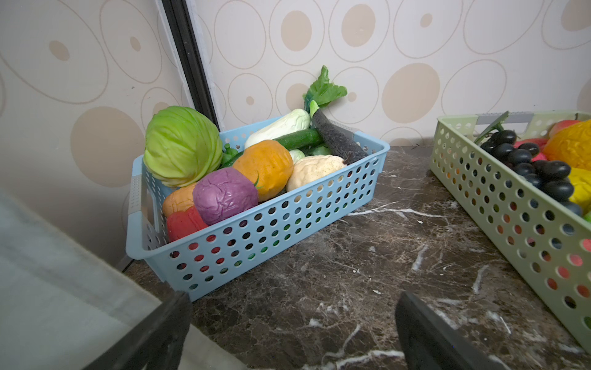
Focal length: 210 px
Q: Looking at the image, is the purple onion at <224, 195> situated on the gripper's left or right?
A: left
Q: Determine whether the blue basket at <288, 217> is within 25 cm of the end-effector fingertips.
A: yes
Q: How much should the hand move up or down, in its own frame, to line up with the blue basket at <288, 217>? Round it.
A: 4 cm down
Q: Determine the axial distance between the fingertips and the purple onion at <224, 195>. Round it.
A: ~9 cm
